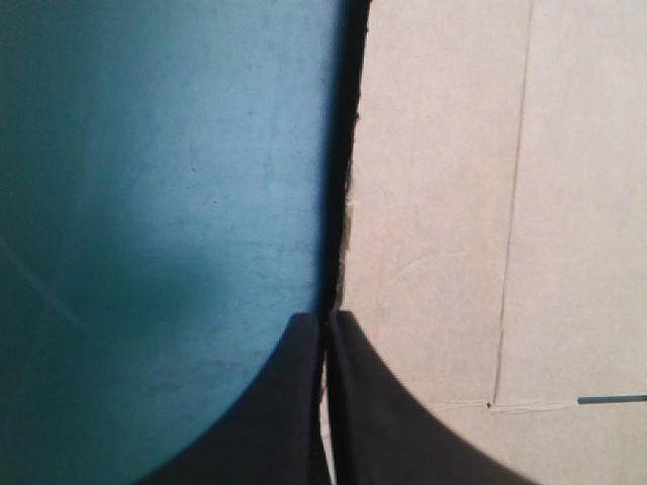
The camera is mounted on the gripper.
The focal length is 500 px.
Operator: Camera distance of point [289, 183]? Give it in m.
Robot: The camera is 0.218 meters from point [289, 183].
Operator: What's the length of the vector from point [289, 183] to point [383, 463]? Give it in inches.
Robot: I get 6.5 inches.
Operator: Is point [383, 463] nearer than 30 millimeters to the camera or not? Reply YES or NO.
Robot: NO
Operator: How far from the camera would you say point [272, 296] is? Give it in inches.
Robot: I'd say 8.4 inches.
